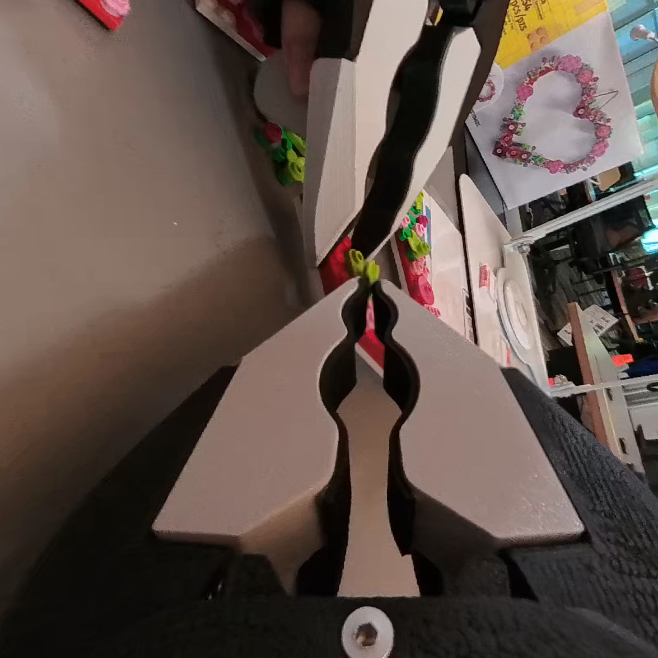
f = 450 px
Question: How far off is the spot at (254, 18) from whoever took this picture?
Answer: Roughly 18.3 cm.

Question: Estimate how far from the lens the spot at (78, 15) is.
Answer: Its depth is about 13.1 cm.

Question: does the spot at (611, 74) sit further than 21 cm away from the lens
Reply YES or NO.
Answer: YES

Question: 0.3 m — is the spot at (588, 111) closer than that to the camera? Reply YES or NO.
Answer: NO

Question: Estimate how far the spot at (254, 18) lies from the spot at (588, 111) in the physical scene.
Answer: approx 35.5 cm

